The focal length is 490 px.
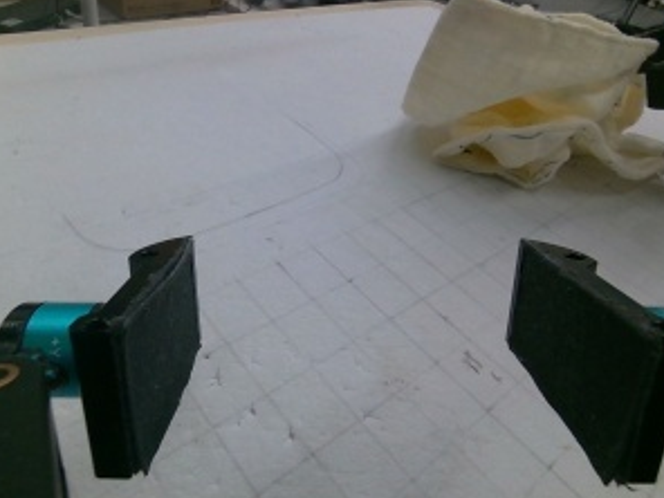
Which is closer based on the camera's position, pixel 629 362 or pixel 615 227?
pixel 629 362

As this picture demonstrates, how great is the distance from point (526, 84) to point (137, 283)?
0.789 feet

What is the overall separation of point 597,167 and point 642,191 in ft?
0.100

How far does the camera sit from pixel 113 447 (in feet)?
0.228

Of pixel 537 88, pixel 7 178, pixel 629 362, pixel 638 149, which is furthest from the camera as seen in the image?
pixel 638 149

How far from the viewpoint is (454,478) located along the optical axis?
150 mm

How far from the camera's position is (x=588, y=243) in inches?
10.12

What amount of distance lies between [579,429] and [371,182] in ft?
0.636

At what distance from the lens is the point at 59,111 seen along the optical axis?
10.37 inches

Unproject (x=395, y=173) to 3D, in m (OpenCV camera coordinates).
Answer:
(0.035, -0.042, 0.274)

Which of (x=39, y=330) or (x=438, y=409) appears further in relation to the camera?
(x=438, y=409)

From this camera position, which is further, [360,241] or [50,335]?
[360,241]

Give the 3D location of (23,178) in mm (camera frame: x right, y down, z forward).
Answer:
(-142, -33, 216)

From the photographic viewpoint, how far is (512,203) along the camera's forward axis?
0.272m

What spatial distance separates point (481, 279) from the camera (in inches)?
8.66

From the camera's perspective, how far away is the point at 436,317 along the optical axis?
0.198 meters

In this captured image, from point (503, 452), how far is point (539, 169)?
0.570ft

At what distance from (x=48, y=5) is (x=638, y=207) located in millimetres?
2348

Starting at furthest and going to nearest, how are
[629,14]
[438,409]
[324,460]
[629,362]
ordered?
[629,14] > [438,409] > [324,460] > [629,362]

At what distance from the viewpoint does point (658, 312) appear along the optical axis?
0.255 ft

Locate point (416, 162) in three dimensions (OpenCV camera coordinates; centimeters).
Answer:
(4.9, -5.1, 28.8)

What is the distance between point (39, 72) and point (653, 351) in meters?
0.341

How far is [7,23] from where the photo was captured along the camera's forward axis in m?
1.786
